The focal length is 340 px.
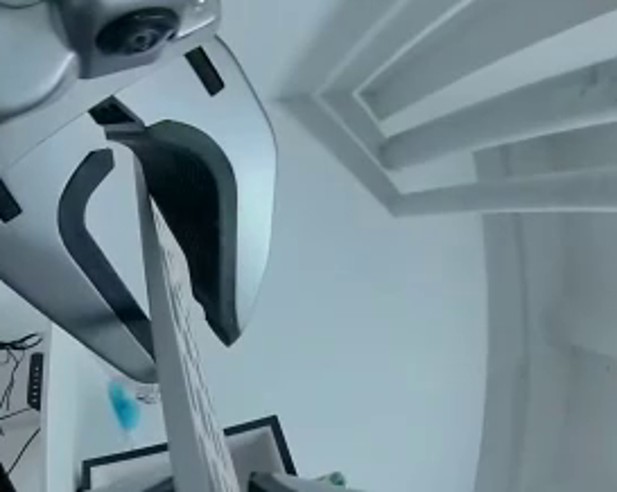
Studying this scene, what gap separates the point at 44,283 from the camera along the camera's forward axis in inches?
3.05

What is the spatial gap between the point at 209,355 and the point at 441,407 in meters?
1.239

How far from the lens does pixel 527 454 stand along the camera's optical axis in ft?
7.084

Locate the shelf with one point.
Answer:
(193, 441)

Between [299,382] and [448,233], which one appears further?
[448,233]

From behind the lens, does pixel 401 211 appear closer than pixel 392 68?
No

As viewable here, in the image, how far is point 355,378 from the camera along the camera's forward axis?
4.662ft

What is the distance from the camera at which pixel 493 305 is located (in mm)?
1756

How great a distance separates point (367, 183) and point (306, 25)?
2.168 feet

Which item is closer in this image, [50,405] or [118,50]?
[118,50]

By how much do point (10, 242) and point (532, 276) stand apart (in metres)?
2.420

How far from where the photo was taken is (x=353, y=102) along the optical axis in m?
1.407

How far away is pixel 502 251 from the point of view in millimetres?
1818

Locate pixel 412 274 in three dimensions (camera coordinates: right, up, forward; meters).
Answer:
(0.457, -0.116, 1.520)

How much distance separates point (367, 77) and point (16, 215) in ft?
4.605

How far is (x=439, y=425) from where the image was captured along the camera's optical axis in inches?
64.78

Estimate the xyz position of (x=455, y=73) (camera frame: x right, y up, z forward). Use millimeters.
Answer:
(470, 544, 1054)

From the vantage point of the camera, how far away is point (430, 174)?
1563 millimetres
